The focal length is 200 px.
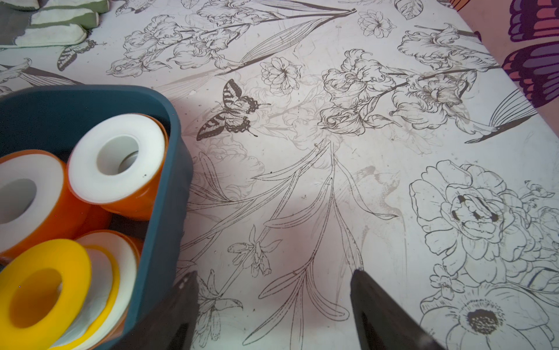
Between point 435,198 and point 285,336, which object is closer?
point 285,336

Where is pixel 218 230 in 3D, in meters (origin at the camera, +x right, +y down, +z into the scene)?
(-0.051, 0.050, 0.179)

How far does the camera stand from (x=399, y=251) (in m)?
0.172

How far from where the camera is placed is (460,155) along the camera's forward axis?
21.0 centimetres

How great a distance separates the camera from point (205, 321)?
15.1cm

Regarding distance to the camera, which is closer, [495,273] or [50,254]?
[50,254]

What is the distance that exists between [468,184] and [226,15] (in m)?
0.383

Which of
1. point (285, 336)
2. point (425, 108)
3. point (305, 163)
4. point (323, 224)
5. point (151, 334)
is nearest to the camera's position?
point (151, 334)

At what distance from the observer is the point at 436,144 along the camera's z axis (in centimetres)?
21.6

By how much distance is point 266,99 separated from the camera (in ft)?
0.795

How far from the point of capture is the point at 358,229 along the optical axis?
179 mm

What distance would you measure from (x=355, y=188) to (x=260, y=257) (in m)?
0.110

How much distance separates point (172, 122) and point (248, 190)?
8.6 centimetres

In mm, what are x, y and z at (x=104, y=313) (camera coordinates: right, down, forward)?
(-108, 83, 124)

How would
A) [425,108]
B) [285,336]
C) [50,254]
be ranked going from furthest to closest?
[425,108], [285,336], [50,254]

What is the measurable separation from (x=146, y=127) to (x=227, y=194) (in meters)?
0.085

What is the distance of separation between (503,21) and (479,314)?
40.1 centimetres

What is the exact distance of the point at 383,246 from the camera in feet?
0.569

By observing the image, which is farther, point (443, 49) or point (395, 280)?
point (443, 49)

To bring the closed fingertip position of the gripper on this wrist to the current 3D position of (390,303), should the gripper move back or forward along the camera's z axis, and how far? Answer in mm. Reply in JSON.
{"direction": "back", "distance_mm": 23}

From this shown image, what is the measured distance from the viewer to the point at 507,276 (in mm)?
164

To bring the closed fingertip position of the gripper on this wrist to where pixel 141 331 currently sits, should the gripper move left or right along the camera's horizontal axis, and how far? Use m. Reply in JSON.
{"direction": "left", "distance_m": 0.043}

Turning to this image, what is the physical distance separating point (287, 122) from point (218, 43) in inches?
6.41

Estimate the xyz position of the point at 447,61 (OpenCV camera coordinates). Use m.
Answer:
(0.238, -0.142, 0.269)

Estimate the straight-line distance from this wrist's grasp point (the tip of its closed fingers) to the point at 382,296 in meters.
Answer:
0.046

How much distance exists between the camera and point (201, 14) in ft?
1.031

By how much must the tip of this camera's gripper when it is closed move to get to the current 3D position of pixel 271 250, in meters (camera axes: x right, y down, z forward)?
(-0.004, 0.013, 0.077)
